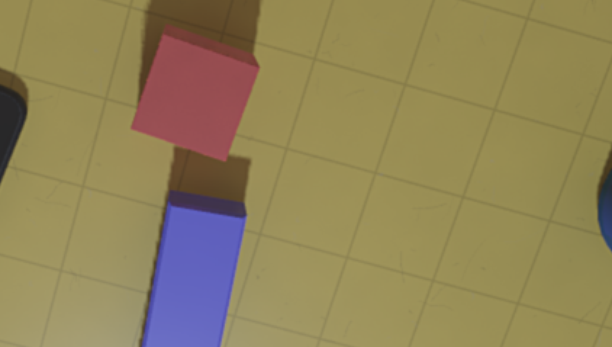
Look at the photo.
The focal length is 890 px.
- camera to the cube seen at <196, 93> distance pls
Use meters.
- ~0.341 meters
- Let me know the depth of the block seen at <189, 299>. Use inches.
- ~15.0 inches
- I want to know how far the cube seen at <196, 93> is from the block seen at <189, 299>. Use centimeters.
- ~9.5 centimeters
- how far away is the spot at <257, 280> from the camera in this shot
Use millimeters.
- ~406 millimeters
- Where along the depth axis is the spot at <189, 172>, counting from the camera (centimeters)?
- ~38.9 centimeters
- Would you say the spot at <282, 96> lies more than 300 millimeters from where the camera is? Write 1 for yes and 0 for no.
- 1
